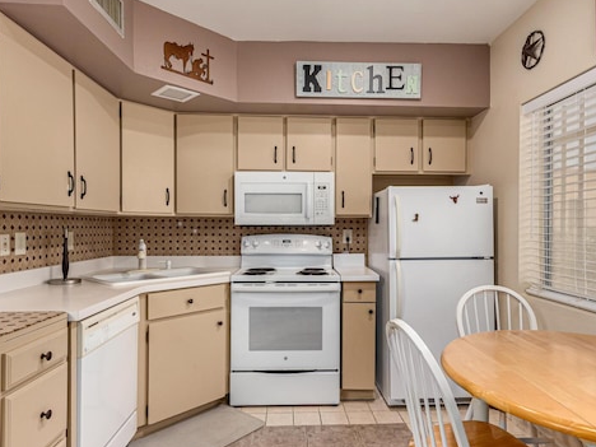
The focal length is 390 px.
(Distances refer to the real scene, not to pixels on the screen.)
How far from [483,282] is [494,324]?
292 mm

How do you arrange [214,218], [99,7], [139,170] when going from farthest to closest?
[214,218] > [139,170] > [99,7]

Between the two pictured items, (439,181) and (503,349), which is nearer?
(503,349)

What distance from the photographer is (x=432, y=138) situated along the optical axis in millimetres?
3052

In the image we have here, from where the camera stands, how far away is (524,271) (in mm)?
2391

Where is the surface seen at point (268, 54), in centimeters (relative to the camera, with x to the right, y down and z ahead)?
(-21, -119, 277)

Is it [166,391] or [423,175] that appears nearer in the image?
[166,391]

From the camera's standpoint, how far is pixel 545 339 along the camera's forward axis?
1599 millimetres

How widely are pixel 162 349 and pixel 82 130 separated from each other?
51.8 inches

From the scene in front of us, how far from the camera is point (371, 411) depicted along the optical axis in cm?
262

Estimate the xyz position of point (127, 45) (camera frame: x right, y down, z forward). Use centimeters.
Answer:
(-94, -98, 221)

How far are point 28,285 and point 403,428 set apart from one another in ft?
7.60

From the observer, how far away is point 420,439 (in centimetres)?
130

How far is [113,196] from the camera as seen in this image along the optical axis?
8.43 ft

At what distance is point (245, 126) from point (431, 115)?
56.3 inches

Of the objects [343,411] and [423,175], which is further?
[423,175]

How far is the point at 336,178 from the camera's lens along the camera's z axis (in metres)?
3.04

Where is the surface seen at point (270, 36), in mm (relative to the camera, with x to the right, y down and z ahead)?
(-185, -1283, 2712)

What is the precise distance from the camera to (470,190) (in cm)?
258

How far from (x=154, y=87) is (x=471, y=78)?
2.17 m

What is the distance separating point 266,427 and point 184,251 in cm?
150

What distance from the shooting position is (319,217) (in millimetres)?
2981

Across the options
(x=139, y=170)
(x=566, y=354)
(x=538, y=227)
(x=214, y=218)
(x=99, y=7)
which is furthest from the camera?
(x=214, y=218)
